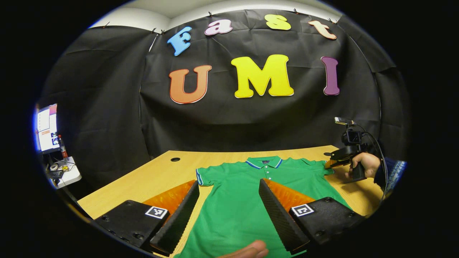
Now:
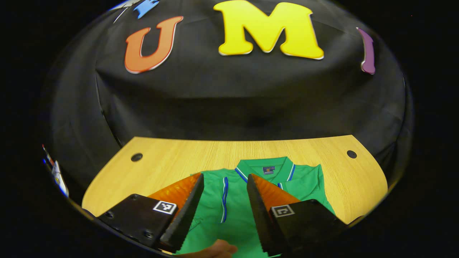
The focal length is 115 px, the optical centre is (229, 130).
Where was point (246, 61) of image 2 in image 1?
[250, 100]
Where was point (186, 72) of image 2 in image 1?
[215, 108]
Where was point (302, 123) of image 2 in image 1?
[287, 136]
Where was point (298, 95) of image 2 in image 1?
[280, 119]
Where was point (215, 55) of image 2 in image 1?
[232, 97]
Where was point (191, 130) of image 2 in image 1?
[215, 145]
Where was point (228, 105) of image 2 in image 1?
[240, 128]
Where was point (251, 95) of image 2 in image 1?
[252, 122]
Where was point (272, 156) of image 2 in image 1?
[267, 155]
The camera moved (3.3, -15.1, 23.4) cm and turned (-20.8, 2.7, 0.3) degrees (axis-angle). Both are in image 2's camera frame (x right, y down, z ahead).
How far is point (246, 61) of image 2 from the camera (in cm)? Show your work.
In image 1: (250, 100)
Lens distortion: too large to triangulate
Depth ≈ 27.0 cm
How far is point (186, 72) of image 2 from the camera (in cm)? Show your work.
In image 1: (215, 108)
Lens distortion: too large to triangulate
Depth ≈ 30.6 cm
